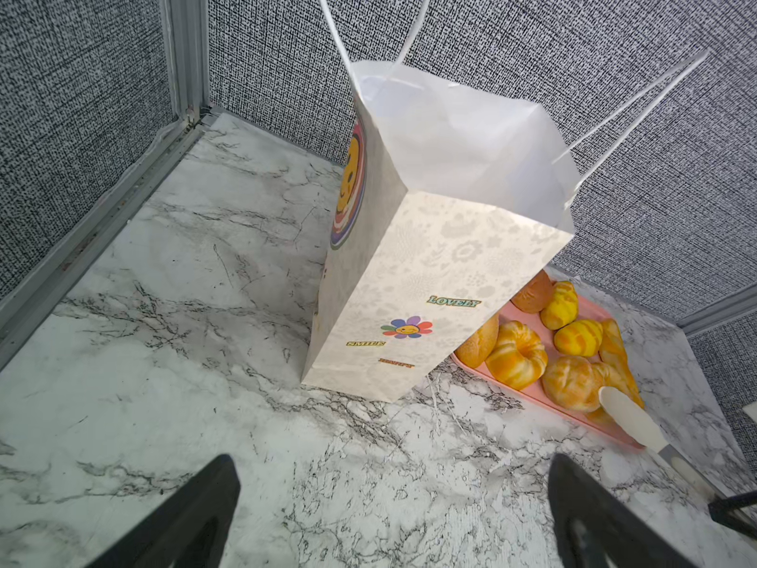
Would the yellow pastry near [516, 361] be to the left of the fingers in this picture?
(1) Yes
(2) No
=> (2)
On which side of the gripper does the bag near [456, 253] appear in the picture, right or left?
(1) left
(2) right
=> (2)
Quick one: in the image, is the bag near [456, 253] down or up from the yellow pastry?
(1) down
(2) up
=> (2)
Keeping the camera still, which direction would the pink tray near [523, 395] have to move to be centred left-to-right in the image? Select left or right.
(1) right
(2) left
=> (2)
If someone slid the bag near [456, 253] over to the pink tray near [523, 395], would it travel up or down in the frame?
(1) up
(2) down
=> (2)
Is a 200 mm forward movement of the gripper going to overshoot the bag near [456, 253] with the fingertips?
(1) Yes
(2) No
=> (1)
